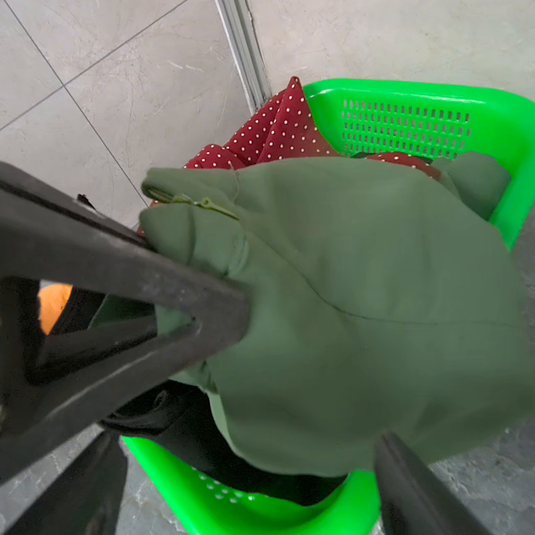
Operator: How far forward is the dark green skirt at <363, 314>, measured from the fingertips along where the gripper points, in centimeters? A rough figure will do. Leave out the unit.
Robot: 5
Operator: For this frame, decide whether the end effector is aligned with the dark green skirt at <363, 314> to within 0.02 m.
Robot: No.
